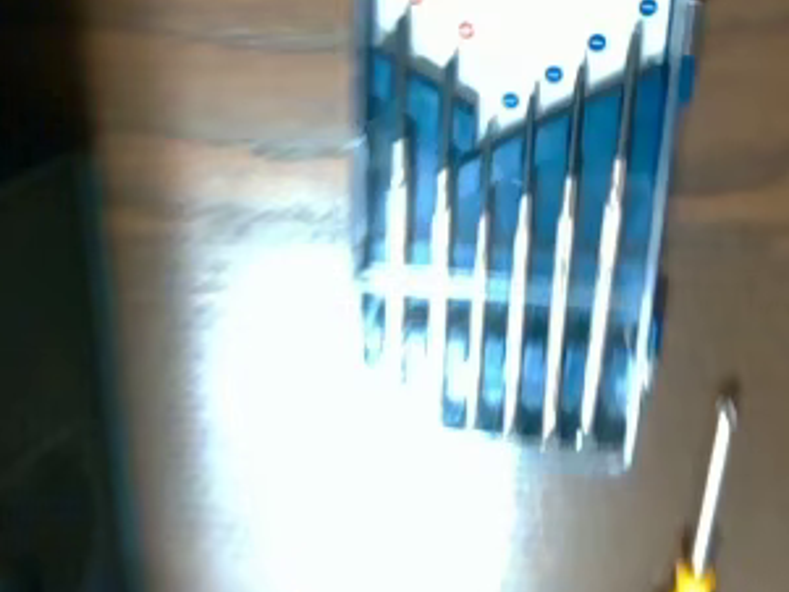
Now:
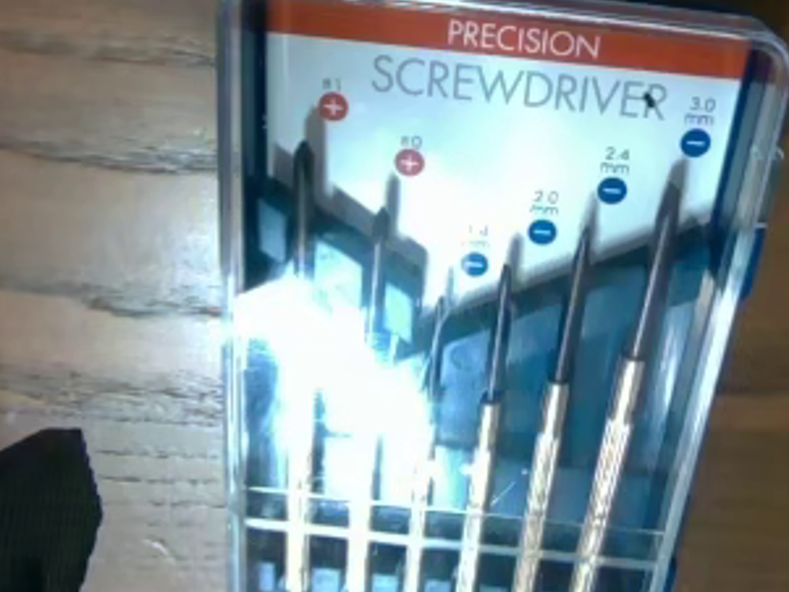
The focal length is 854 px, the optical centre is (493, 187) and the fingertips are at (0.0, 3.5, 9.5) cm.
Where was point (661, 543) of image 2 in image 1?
[649, 304]
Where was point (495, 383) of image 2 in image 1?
[527, 188]
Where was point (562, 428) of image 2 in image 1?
[574, 215]
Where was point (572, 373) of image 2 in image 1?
[579, 176]
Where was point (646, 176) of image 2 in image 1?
[617, 32]
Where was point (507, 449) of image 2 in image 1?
[538, 232]
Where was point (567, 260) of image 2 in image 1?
[570, 95]
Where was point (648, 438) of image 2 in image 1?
[633, 224]
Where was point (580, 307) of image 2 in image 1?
[580, 129]
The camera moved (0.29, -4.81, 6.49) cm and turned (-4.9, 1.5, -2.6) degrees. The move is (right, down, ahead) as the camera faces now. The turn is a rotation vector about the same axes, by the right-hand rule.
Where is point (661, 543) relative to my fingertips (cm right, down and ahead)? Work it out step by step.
Match in image 1: (649, 304)
Lens distortion: small
Corrected for the turn = (649, 304) rotated by (4.9, -1.5, 2.6) degrees = (621, 236)
Disparity in y = 236 - 543 = -307 px
Pixels from centre = 236 - 187 = 49 px
Depth = (focal length × move down - pixels from centre × move ahead) / disparity = (854 × (-4.81) - 49 × 6.49) / (-307) = (-4107.74 - 318.01) / (-307) = -4425.75 / (-307) = 14.4 cm
Right of the camera = (x - centre x) × depth / focal length = (661 - 493) × 14.4 / 854 = 2.8 cm
Down from the camera = (y - centre y) × depth / focal length = (543 - 187) × 14.4 / 854 = 6.0 cm
From the fingertips = (right, down, depth) - fingertips = (2.8, 6.0, 14.4) - (0.0, 3.5, 9.5) = (2.8, 2.5, 4.9) cm
Is that point where the fingertips would close? no
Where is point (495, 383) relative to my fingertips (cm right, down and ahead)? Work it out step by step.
Match in image 1: (527, 188)
Lens distortion: small
Corrected for the turn = (527, 188) rotated by (4.9, -1.5, 2.6) degrees = (506, 116)
Disparity in y = 116 - 383 = -267 px
Pixels from centre = 116 - 187 = -71 px
Depth = (focal length × move down - pixels from centre × move ahead) / disparity = (854 × (-4.81) - (-71) × 6.49) / (-267) = (-4107.74 - (-460.79)) / (-267) = -3646.95 / (-267) = 13.7 cm
Right of the camera = (x - centre x) × depth / focal length = (495 - 493) × 13.7 / 854 = 0.0 cm
Down from the camera = (y - centre y) × depth / focal length = (383 - 187) × 13.7 / 854 = 3.1 cm
From the fingertips = (right, down, depth) - fingertips = (0.0, 3.1, 13.7) - (0.0, 3.5, 9.5) = (0.0, -0.4, 4.2) cm
Is that point where the fingertips would close? no
